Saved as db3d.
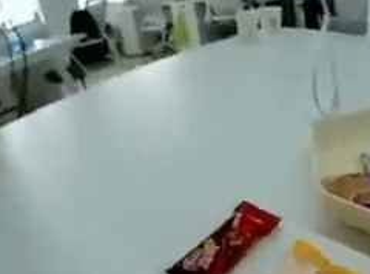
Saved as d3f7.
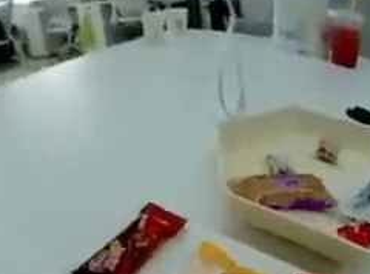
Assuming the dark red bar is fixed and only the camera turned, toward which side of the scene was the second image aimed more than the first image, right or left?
Right

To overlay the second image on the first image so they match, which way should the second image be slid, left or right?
Right

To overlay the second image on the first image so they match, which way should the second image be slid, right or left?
Right

